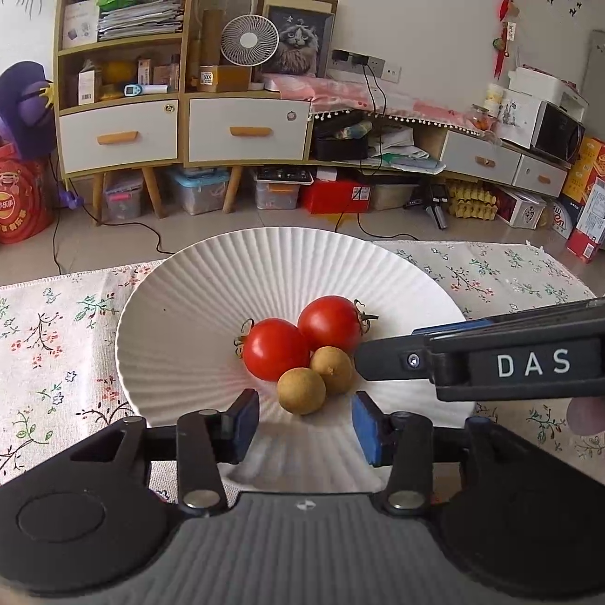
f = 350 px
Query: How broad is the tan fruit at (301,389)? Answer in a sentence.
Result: For the tan fruit at (301,389), the width is 2.4 centimeters.
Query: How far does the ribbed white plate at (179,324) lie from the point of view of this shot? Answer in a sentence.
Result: The distance between the lens and the ribbed white plate at (179,324) is 19.8 centimeters.
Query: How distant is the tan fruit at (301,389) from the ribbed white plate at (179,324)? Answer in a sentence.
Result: A string stretched from the ribbed white plate at (179,324) to the tan fruit at (301,389) would measure 8.6 centimeters.
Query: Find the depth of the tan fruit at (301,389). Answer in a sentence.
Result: The tan fruit at (301,389) appears at a camera distance of 16.4 centimeters.
